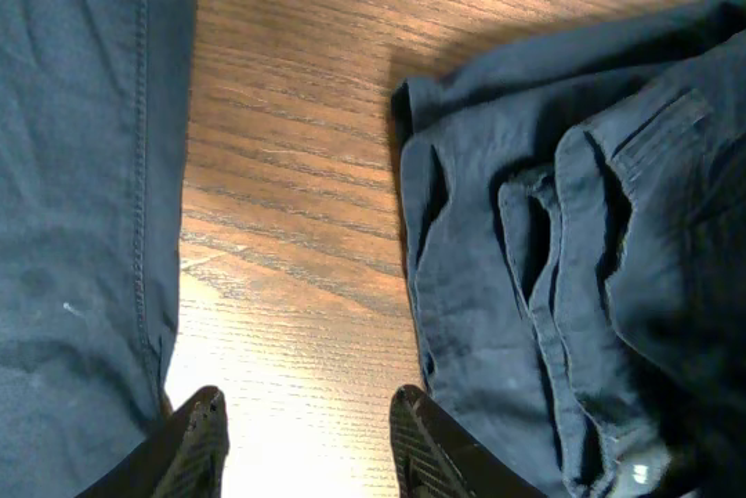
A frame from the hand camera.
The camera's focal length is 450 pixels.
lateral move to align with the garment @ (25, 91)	left 3.8 inches
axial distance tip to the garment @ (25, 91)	3.4 inches
